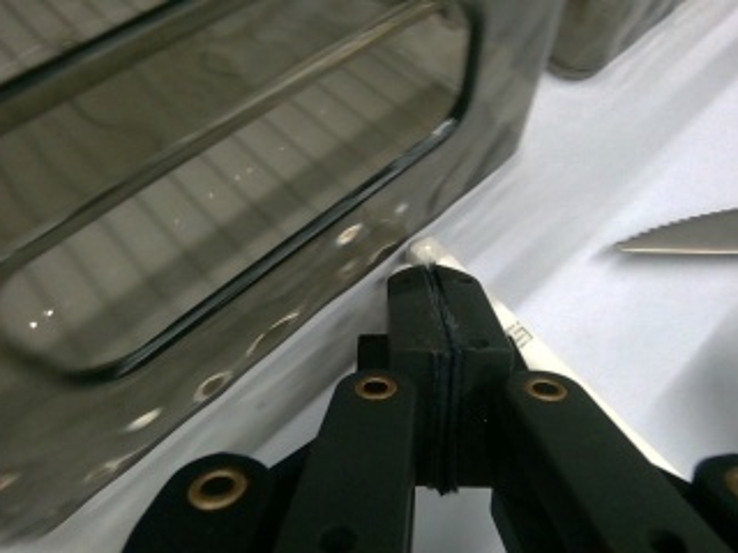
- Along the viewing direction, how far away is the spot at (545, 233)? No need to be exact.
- About 13 cm.
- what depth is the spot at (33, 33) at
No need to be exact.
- About 17 cm.
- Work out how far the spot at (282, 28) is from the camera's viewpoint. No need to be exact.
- About 6 cm.
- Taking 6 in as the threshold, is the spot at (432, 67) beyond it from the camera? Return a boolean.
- False
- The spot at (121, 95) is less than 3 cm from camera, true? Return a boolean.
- False
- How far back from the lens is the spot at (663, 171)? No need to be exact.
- About 13 cm.
